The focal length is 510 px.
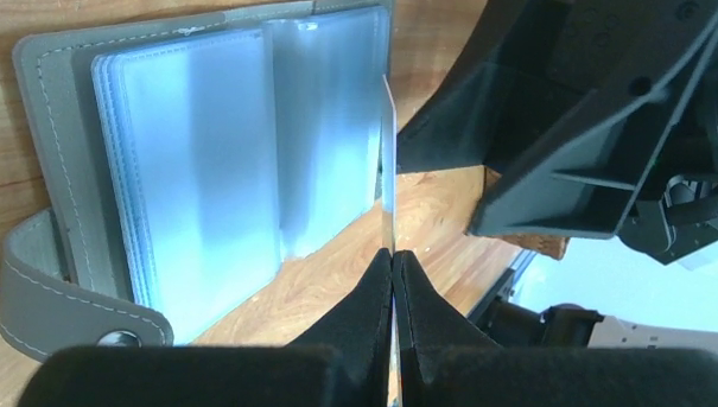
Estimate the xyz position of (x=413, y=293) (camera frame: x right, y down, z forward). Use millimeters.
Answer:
(11, 18, 102)

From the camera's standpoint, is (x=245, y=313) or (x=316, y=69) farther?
(x=245, y=313)

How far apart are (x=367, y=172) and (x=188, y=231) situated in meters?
0.110

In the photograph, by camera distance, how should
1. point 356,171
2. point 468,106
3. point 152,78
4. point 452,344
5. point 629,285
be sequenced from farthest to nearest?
point 629,285 > point 356,171 > point 468,106 > point 152,78 > point 452,344

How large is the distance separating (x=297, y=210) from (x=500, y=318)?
462 mm

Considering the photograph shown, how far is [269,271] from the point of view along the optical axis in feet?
0.666

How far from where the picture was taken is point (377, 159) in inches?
10.02

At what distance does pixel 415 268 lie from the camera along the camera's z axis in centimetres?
12.0

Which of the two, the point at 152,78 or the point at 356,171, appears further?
the point at 356,171

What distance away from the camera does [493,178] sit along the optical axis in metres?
0.456

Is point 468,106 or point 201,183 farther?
point 468,106

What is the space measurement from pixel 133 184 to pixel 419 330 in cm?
9.0

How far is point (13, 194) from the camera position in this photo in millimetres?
125

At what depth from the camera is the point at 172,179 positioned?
148 millimetres

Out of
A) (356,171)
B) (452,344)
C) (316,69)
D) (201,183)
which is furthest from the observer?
(356,171)

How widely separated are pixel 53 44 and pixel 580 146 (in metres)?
0.165

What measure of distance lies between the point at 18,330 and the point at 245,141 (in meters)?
0.079

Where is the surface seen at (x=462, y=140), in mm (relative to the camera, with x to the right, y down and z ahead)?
(47, -28, 227)

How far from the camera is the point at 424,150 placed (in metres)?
0.208

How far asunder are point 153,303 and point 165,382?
0.431ft

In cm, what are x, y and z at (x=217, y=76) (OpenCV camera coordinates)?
(-4.1, -3.7, 15.1)

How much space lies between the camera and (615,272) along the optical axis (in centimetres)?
82.0

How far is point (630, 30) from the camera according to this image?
200 mm
